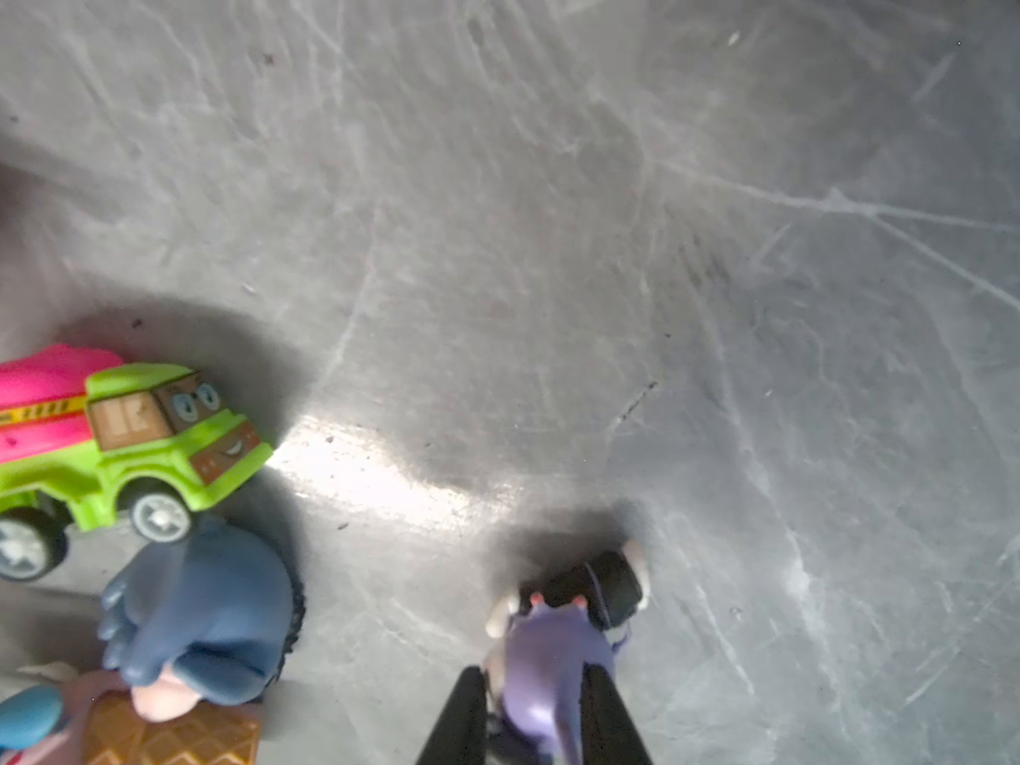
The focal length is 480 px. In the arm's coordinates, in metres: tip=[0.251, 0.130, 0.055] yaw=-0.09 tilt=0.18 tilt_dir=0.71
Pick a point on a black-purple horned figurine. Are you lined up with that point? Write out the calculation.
Black-purple horned figurine: at (549, 645)
Going straight down, the gripper lands at: (526, 614)
Error right in the image ≈ 0.004 m
Error up in the image ≈ -0.005 m
Image right, in the arm's axes = (cos(yaw), sin(yaw)) = (cos(-0.09), sin(-0.09)) = (0.996, -0.090)
Image up, in the arm's axes = (-sin(yaw), cos(yaw)) = (0.090, 0.996)
Move = error right × image right + error up × image up = 0.004 × (0.996, -0.090) + (-0.005) × (0.090, 0.996) = (0.004, -0.005) m
New position = tip + move = (0.251, 0.130) + (0.004, -0.005) = (0.255, 0.125) m
Distance to move = √(0.004² + (-0.005)²) = 0.006 m
Lined up (within 0.02 m)? 0.006 < 0.02, so yes
